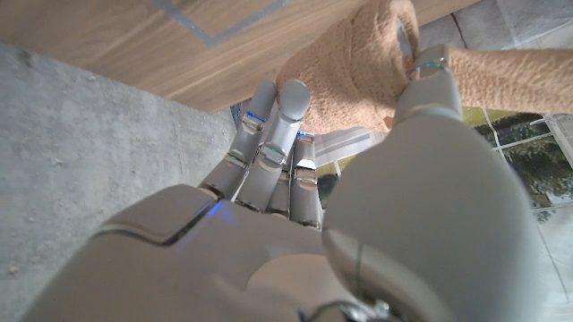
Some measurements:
1. Is the camera more than 77 centimetres away from point (450,15)?
nope
2. Is the camera more than 22 centimetres away from point (144,40)?
yep
3. Is the camera more than 60 centimetres away from point (126,165)?
nope
4. Is the camera more than 30 centimetres away from point (500,16)?
yep
5. Is the camera more than 20 centimetres away from point (507,29)?
yep
6. Is the camera more than 18 centimetres away from point (114,46)?
yep
7. How far into the scene is point (113,139), counting from the camera? Answer in a sentence.
Point (113,139) lies at roughly 39.6 centimetres from the camera.
